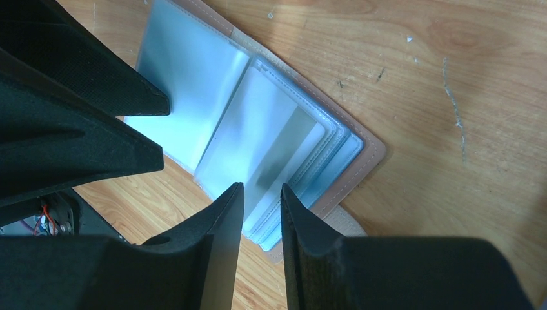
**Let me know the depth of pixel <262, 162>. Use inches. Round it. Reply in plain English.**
Looks like 6 inches.

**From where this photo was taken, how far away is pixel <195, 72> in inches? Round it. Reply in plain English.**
About 7 inches from the camera.

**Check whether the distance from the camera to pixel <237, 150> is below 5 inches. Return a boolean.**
false

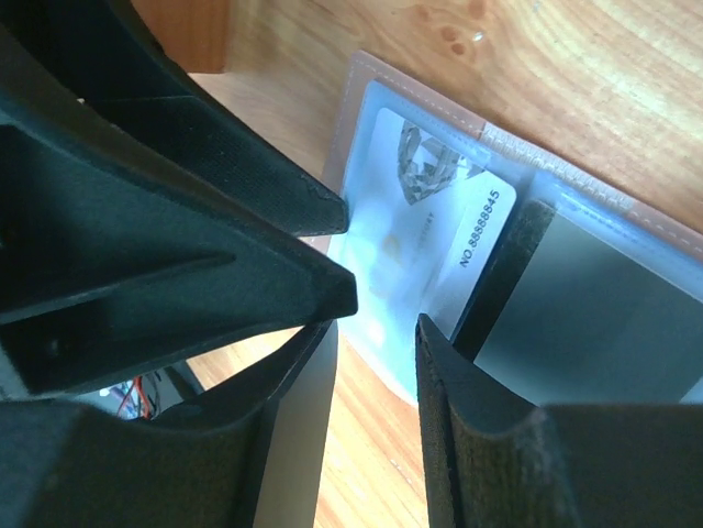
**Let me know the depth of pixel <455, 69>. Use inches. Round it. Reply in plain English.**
Looks like 5 inches.

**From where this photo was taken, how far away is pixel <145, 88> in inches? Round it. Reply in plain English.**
About 6 inches from the camera.

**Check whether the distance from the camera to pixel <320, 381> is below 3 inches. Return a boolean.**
false

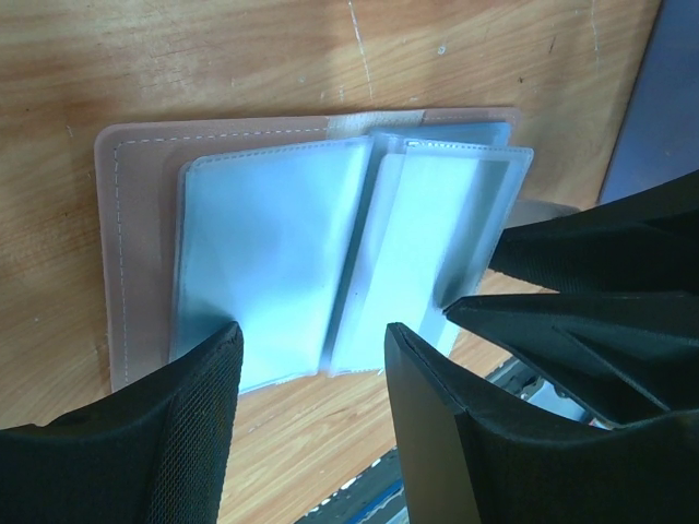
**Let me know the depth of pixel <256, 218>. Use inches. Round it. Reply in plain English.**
Looks like 5 inches.

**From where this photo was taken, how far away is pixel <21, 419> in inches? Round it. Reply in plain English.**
About 5 inches from the camera.

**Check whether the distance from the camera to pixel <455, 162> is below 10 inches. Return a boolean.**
true

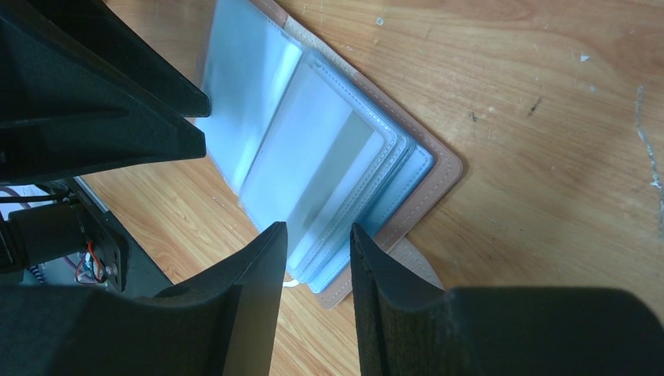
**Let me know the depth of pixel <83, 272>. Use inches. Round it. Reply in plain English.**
Looks like 17 inches.

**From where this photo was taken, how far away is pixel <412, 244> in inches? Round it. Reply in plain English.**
About 6 inches from the camera.

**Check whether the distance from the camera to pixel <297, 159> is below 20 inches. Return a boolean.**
true

